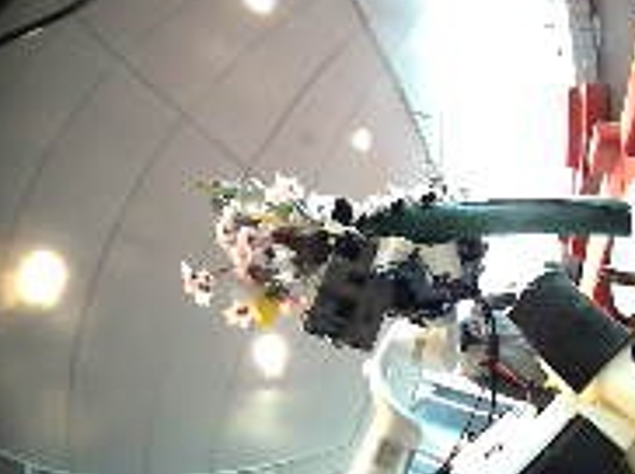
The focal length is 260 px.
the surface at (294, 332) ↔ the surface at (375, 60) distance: 10.7 ft
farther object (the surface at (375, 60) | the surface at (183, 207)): The surface at (375, 60)
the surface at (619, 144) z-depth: 3.8 ft
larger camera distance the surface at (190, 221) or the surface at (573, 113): The surface at (573, 113)
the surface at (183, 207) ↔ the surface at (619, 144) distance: 10.8 ft
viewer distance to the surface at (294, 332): 7.4 ft
